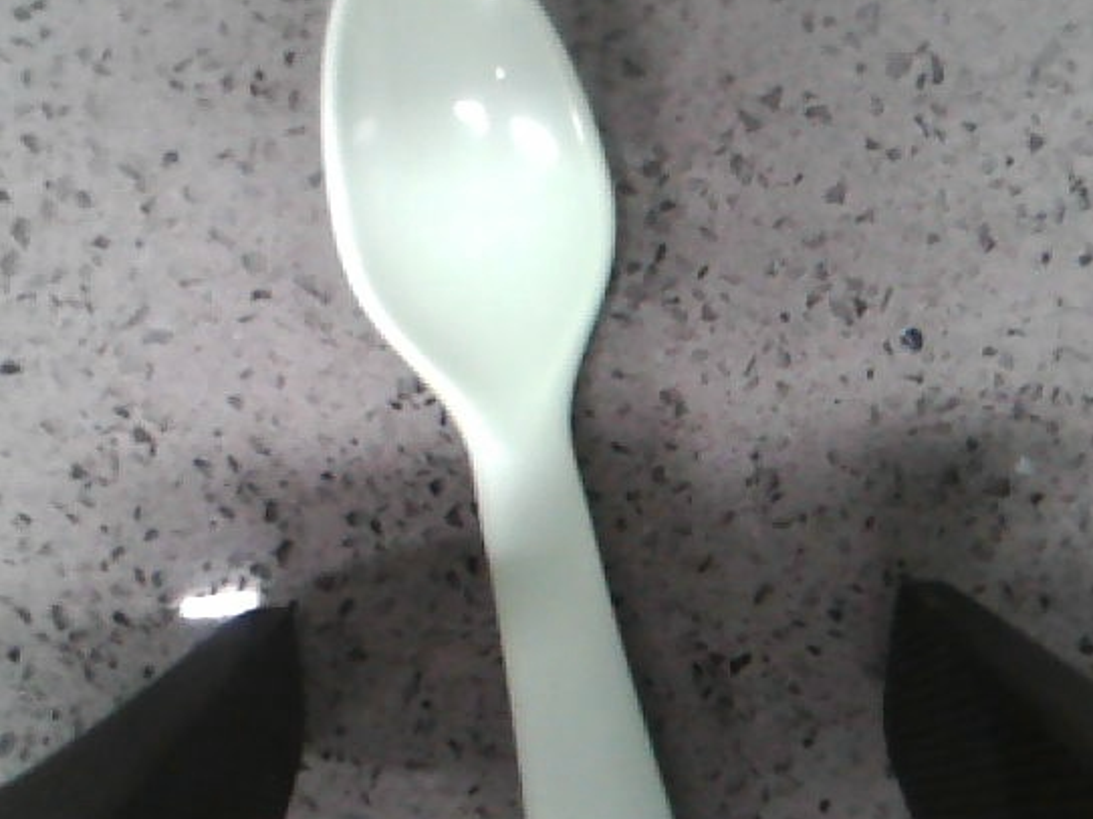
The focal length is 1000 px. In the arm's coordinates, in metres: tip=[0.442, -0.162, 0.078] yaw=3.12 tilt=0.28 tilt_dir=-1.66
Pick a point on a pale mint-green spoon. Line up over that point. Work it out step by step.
Pale mint-green spoon: at (493, 251)
Going straight down, the gripper lands at: (592, 657)
Gap right in the image ≈ -0.012 m
Gap up in the image ≈ 0.049 m
Image right, in the arm's axes = (cos(yaw), sin(yaw)) = (cos(3.12), sin(3.12)) = (-1.000, 0.022)
Image up, in the arm's axes = (-sin(yaw), cos(yaw)) = (-0.022, -1.000)
Move = gap right × image right + gap up × image up = -0.012 × (-1.000, 0.022) + 0.049 × (-0.022, -1.000) = (0.011, -0.049) m
New position = tip + move = (0.442, -0.162) + (0.011, -0.049) = (0.453, -0.211) m
Length of the move = √(0.011² + (-0.049)²) = 0.050 m
Already lined up (within 0.02 m)? 0.050 ≥ 0.02, so no
